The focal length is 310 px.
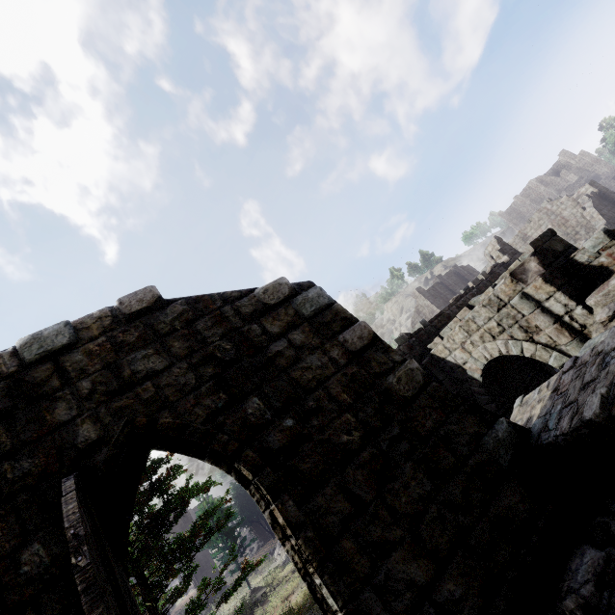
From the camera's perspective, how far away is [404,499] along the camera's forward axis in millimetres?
3653

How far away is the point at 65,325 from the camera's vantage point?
4285mm

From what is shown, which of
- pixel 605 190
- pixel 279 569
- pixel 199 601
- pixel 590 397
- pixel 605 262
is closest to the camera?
pixel 590 397

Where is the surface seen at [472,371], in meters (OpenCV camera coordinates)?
(5.45, 2.12, 10.18)

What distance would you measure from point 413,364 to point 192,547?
7.40 metres

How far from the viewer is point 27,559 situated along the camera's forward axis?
2951mm

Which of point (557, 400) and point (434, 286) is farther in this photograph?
point (434, 286)

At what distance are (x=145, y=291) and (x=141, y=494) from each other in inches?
284

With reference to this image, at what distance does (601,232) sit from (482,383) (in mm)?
5361

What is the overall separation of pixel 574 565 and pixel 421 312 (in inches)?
1672

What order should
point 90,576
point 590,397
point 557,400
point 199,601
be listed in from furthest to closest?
1. point 199,601
2. point 557,400
3. point 590,397
4. point 90,576

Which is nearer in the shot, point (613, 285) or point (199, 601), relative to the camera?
point (613, 285)

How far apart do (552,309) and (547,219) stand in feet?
87.0

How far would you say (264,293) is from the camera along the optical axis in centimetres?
504

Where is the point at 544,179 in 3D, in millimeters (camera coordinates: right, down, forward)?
(59066, -31838, 77025)

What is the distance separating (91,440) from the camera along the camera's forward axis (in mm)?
3583

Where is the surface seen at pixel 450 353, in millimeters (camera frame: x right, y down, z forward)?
(4966, 1595, 10703)

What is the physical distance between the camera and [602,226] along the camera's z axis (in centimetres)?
2154

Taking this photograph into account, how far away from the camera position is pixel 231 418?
3.92 m

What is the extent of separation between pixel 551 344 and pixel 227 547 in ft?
94.3

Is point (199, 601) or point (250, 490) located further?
point (199, 601)

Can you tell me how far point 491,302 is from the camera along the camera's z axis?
861 cm

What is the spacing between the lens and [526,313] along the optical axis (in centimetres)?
780
